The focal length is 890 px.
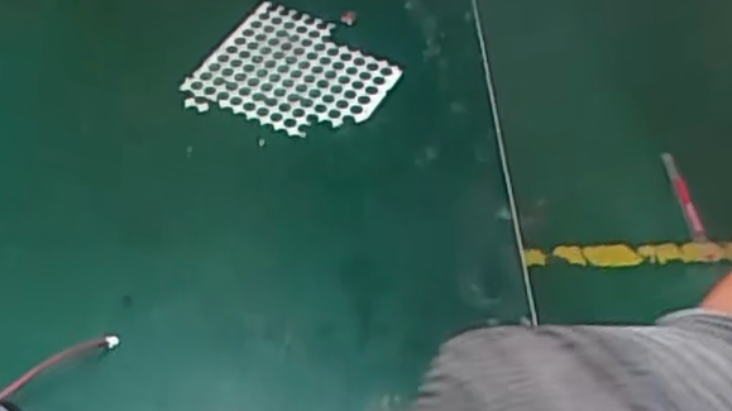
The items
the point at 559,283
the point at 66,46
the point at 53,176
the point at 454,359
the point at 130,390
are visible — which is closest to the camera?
the point at 454,359

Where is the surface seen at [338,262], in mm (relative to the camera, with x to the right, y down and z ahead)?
(-13, 27, 427)

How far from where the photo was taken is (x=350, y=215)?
0.45 m

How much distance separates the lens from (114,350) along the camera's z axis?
38.3 centimetres

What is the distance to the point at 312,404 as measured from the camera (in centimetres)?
37.6

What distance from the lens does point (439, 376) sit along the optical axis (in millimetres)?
242

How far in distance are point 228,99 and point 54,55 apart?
9.6cm

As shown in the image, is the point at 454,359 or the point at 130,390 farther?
the point at 130,390

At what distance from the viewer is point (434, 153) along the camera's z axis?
474 mm

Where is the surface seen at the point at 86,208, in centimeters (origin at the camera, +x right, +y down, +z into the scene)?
(-13.4, 0.1, 42.1)

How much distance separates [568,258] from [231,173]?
2.857ft

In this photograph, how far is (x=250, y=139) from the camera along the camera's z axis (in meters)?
0.47

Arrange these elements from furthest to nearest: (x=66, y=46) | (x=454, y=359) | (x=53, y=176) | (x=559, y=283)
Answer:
(x=559, y=283) > (x=66, y=46) > (x=53, y=176) > (x=454, y=359)

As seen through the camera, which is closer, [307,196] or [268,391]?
[268,391]

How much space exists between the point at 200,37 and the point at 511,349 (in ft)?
1.11

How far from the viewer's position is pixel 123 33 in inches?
19.63

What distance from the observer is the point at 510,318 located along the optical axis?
39.8cm

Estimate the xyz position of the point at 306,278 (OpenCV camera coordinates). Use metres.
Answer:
(-0.028, 0.035, 0.420)

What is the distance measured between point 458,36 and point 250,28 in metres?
0.12

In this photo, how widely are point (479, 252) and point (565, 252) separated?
869 millimetres

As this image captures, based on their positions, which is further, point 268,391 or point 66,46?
point 66,46

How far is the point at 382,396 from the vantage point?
0.38m

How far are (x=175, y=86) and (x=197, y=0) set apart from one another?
71 millimetres
